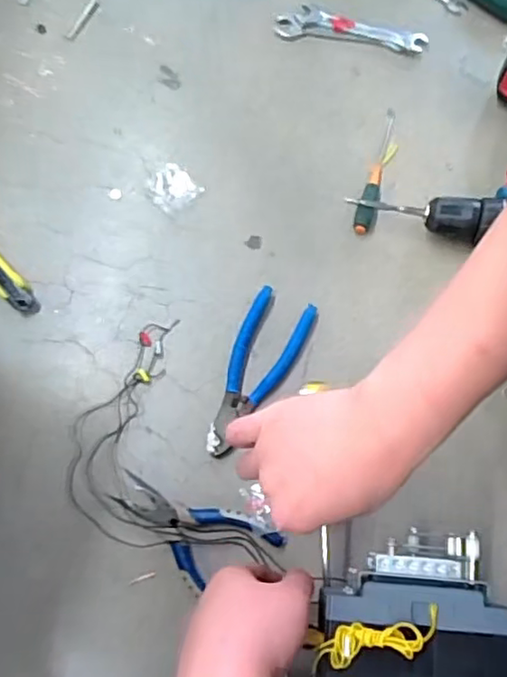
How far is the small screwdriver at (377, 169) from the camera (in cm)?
61.6
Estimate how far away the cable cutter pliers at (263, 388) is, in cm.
57.2
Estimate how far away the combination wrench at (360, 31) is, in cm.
67.5
